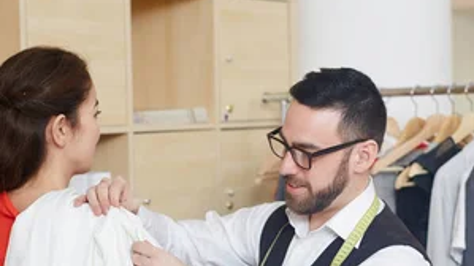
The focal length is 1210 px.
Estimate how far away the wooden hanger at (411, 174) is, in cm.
327.5
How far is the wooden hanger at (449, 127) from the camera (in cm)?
344.3
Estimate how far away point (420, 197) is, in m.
3.314
